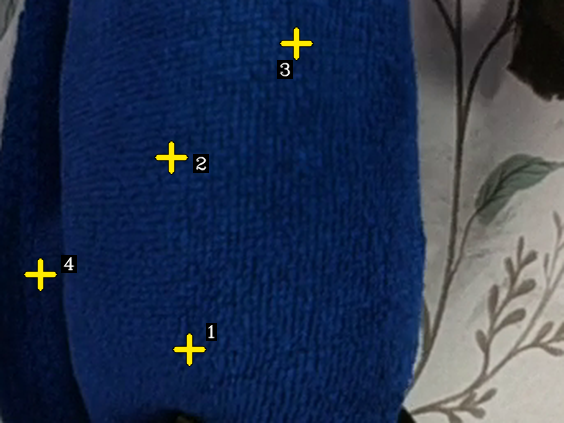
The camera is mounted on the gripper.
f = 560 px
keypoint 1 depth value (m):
0.076
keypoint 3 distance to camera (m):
0.073
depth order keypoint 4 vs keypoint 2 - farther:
keypoint 4
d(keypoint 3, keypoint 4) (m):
0.085
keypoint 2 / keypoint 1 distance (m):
0.027
